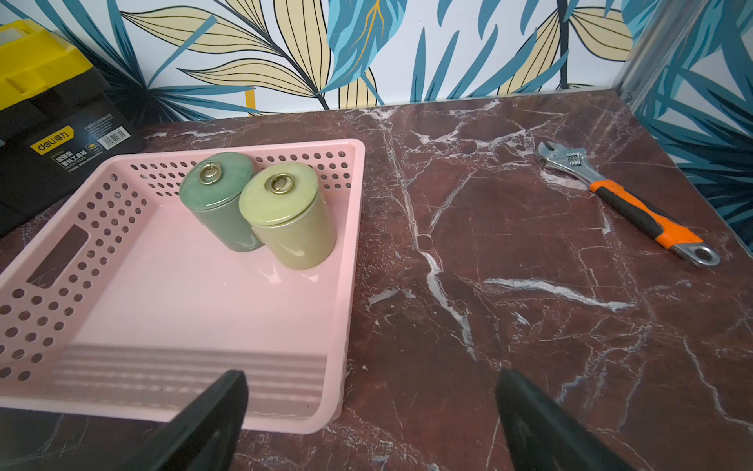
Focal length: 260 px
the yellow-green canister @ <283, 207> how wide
roughly 7.2 cm

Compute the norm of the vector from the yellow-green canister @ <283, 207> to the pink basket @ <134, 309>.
About 23.1 cm.

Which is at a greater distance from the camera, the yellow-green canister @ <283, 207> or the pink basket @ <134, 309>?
The pink basket, it's more distant.

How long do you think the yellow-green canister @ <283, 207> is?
around 10.8 cm

